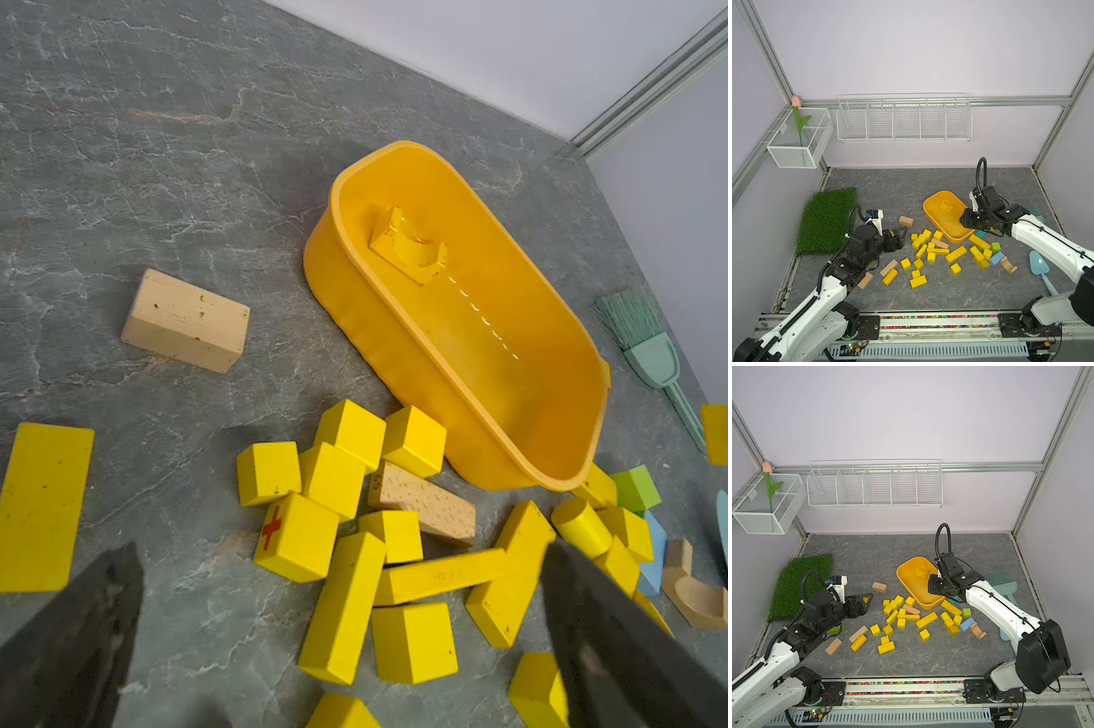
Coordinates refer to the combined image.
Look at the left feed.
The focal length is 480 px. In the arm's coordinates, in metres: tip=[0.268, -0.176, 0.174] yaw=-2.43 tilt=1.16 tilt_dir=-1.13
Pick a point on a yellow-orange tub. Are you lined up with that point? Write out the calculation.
Yellow-orange tub: pixel (370, 328)
Where the gripper would land if lowered straight down: (135, 621)
Offset right in the picture: about 0.104 m
Offset up in the picture: about 0.152 m
Picture right, in the arm's axes = (cos(yaw), sin(yaw)) = (cos(-2.43), sin(-2.43)) = (-0.757, -0.653)
Picture up, in the arm's axes = (-sin(yaw), cos(yaw)) = (0.653, -0.757)
Move = offset right * picture right + offset up * picture up = 0.104 * (-0.757, -0.653) + 0.152 * (0.653, -0.757) = (0.021, -0.183) m
New position = tip + move = (0.268, -0.176) + (0.021, -0.183) = (0.289, -0.359) m
Length of the move = sqrt(0.021^2 + (-0.183)^2) = 0.184 m
Lined up (within 0.02 m)? 0.184 >= 0.02, so no
